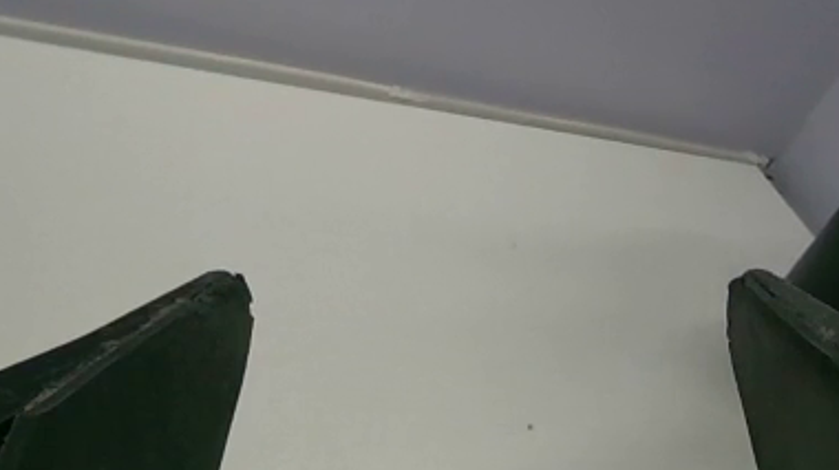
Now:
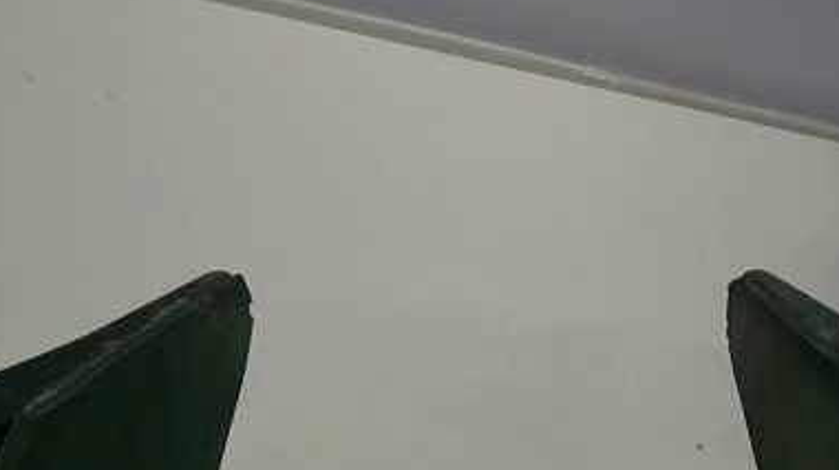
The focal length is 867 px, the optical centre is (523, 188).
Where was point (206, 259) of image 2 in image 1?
[2, 295]
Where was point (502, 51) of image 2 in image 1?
[305, 75]
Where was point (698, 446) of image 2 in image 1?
[530, 429]
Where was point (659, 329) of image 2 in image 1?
[482, 325]
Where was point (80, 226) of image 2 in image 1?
out of view
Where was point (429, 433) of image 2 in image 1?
[262, 445]
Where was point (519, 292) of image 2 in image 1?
[343, 302]
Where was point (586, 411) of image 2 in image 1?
[419, 408]
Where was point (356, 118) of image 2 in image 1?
[158, 144]
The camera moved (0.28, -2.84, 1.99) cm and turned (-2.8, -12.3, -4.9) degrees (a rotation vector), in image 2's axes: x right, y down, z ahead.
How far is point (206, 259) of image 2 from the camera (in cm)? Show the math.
Match in image 1: (2, 295)
Lens distortion: small
With the camera's turn undone = (2, 295) rotated by (2.8, 12.3, 4.9) degrees = (226, 211)
Shift in y = 211 − 259 = -48 px
Pixels from centre = 211 − 188 = 23 px
Depth = (focal length × move down − pixels from centre × move ahead) / shift = (867 × (-2.84) − 23 × 1.99) / (-48) = (-2462.28 − 45.77) / (-48) = -2508.05 / (-48) = 52.3 cm
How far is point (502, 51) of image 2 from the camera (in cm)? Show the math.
Match in image 1: (305, 75)
Lens distortion: small
With the camera's turn undone = (305, 75) rotated by (2.8, 12.3, 4.9) degrees = (506, 25)
Shift in y = 25 − 51 = -26 px
Pixels from centre = 25 − 188 = -163 px
Depth = (focal length × move down − pixels from centre × move ahead) / shift = (867 × (-2.84) − (-163) × 1.99) / (-26) = (-2462.28 − (-324.37)) / (-26) = -2137.91 / (-26) = 82.2 cm
